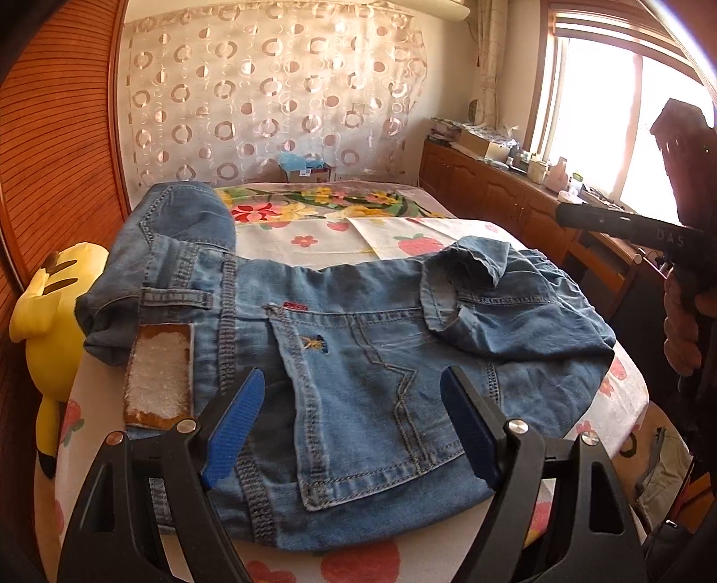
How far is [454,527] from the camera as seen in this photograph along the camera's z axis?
0.431ft

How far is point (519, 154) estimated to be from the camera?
1405 millimetres

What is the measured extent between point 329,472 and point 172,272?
16.6cm

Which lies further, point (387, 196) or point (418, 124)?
point (418, 124)

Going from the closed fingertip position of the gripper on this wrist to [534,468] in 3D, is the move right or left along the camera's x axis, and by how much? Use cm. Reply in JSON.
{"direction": "right", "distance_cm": 4.7}

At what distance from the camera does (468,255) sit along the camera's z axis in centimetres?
27.8

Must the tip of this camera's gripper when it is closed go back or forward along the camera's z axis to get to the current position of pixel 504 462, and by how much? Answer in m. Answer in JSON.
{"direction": "back", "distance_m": 0.071}

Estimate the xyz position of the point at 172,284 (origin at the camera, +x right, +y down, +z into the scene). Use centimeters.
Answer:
(-12.5, -1.2, 16.4)

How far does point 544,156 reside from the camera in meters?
1.359

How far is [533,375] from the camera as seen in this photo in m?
0.201

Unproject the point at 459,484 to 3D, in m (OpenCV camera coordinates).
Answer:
(0.066, 0.112, 0.134)

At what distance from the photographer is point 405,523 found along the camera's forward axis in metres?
0.113

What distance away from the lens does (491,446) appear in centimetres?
6.5

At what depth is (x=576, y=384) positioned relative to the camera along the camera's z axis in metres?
0.193

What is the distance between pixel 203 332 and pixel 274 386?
59 millimetres

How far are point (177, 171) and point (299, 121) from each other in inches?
36.37

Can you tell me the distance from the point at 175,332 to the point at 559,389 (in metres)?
0.310

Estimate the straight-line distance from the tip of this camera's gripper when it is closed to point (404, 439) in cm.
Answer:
6.4

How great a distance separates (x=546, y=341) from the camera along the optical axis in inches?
8.73

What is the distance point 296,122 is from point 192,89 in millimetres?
791

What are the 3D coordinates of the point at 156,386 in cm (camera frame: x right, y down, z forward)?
(-12.4, 5.3, 13.7)

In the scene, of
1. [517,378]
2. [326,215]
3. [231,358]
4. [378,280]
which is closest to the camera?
[231,358]

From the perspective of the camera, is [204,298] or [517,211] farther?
[517,211]

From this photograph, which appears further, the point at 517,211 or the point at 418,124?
the point at 418,124

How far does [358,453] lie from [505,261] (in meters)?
0.280

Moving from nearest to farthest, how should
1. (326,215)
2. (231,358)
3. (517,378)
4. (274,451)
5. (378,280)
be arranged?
(274,451) → (231,358) → (517,378) → (378,280) → (326,215)

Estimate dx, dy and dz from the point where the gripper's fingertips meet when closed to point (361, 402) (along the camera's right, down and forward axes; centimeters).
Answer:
(0.7, 2.9, 4.0)
